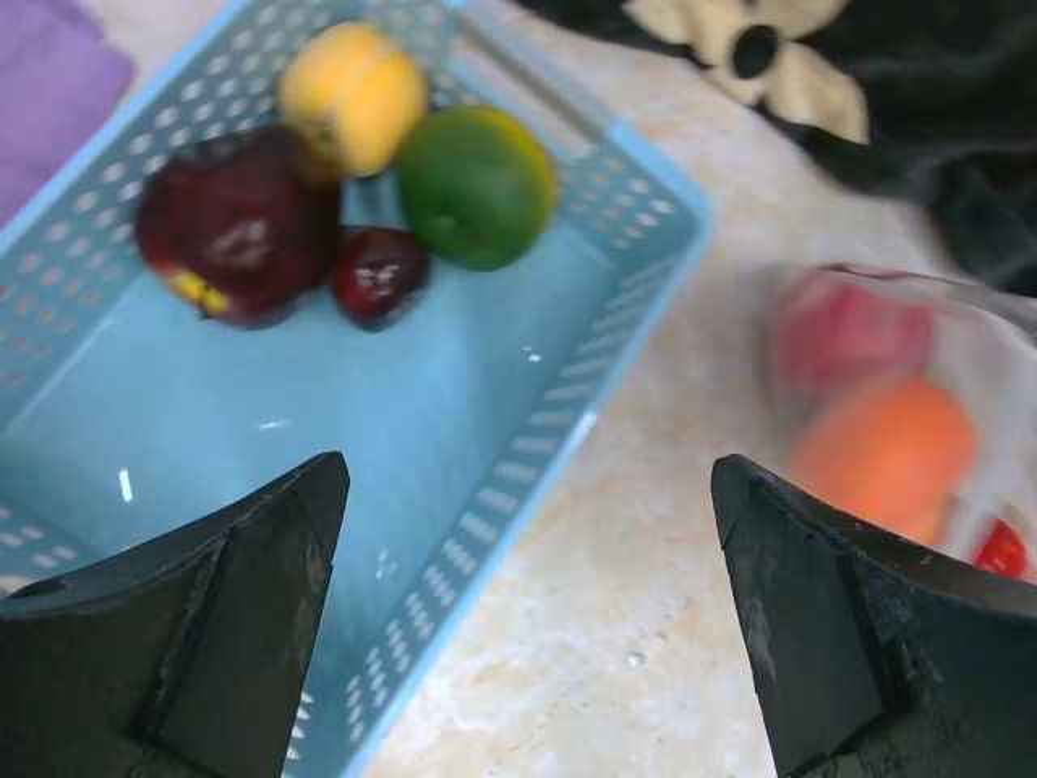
Operator: Which is wider in real life, the large dark red apple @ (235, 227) or the small dark red fruit @ (383, 268)?
Robot: The large dark red apple.
Operator: If the green fruit @ (473, 170) were picked up and set down at the large dark red apple, which way would it have moved across the image: left or right?
Robot: Left.
Operator: Considering the gripper fingers open to 17 centimeters, is the green fruit @ (473, 170) narrow enough to fit between them? Return a boolean.
Robot: True
Operator: Relative to where the large dark red apple is in the frame, is the yellow fruit @ (350, 89) up or down?
Robot: Up.
Operator: The spot occupied by the small dark red fruit @ (383, 268) is where the large dark red apple @ (235, 227) needs to end up; what move in the camera's left/right, up/down and forward/back directions gets it there?
Robot: 4.9 centimeters to the right, 0.9 centimeters down and 3.7 centimeters forward.
